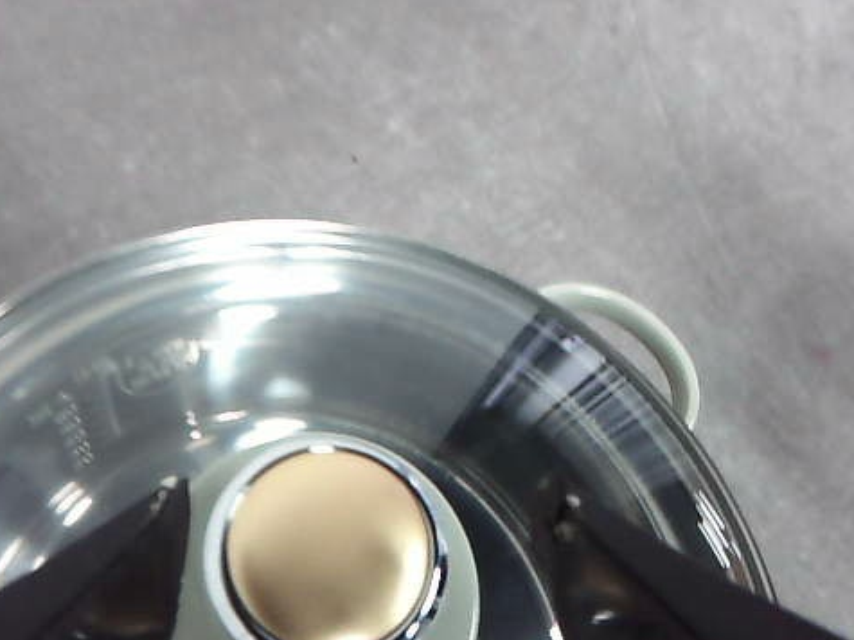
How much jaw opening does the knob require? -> 1.5 inches.
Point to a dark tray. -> Dark tray not visible.
